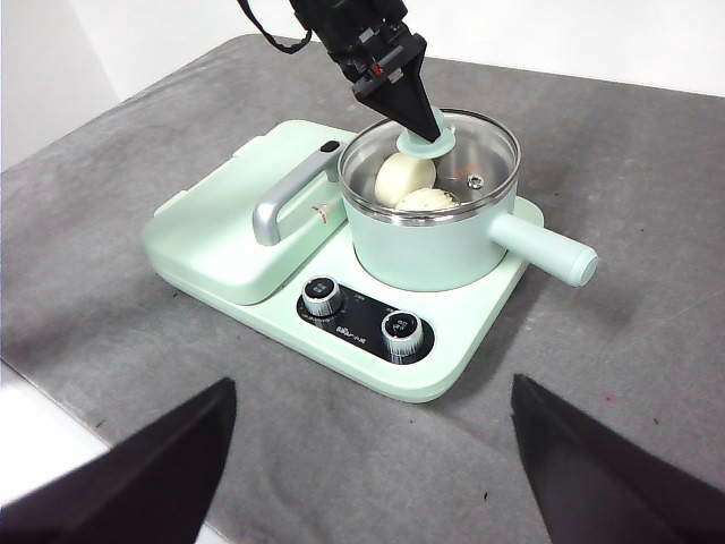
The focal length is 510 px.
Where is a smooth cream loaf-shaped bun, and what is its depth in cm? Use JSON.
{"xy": [403, 175], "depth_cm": 46.3}
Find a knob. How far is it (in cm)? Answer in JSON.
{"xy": [321, 294], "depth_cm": 44.3}
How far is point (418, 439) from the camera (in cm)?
41.8
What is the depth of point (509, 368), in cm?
45.3
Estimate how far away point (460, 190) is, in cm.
47.9
